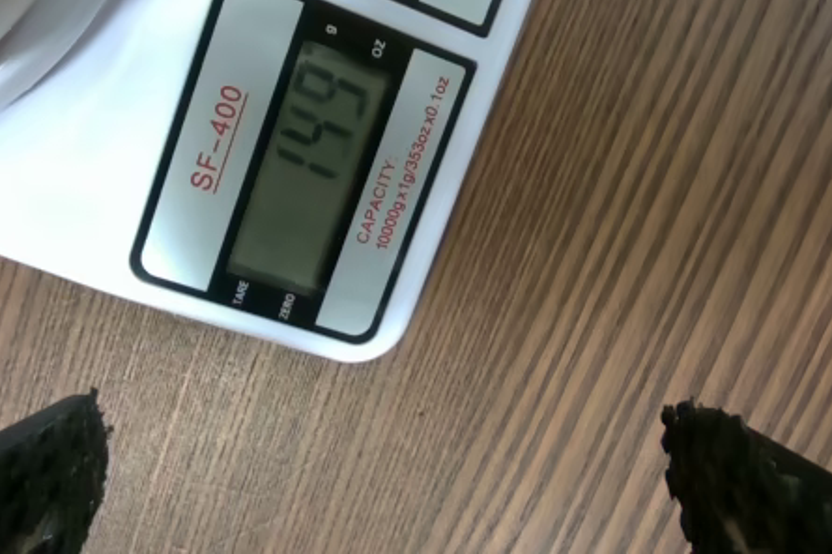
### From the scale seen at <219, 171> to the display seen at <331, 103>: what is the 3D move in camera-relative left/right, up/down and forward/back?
right by 0.023 metres, then up by 0.014 metres, then forward by 0.001 metres

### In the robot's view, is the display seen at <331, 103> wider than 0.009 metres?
yes

